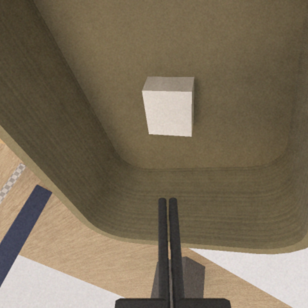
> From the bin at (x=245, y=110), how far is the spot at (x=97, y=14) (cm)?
11.0 cm
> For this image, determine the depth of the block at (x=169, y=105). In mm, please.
157 mm
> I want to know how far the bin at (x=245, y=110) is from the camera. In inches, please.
6.6 in
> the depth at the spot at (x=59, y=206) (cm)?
221.8 cm
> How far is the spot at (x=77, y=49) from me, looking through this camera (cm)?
15.9 cm
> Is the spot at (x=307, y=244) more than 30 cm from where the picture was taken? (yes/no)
no
